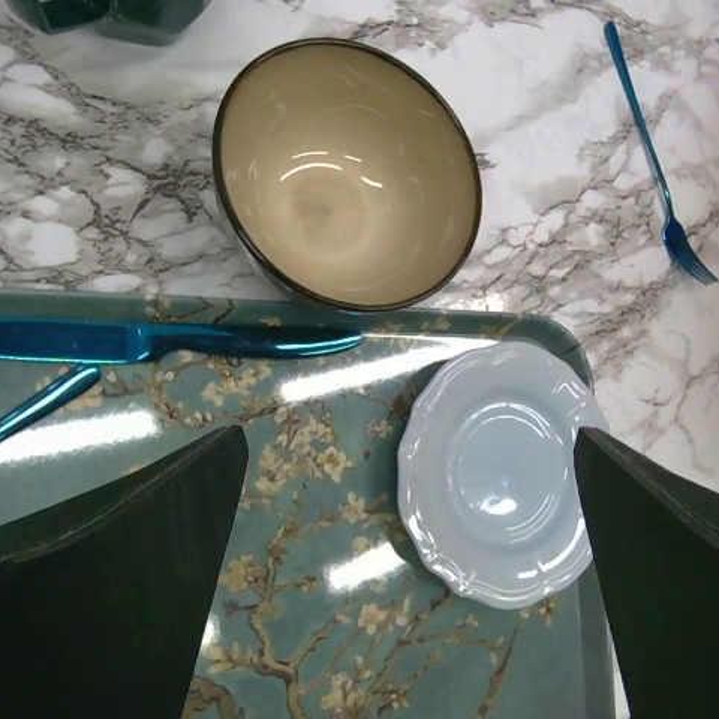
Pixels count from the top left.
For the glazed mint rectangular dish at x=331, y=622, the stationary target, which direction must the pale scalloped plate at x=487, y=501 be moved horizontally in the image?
Left.

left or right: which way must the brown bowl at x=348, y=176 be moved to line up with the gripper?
Right.

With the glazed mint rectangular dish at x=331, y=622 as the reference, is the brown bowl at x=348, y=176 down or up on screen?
Up.

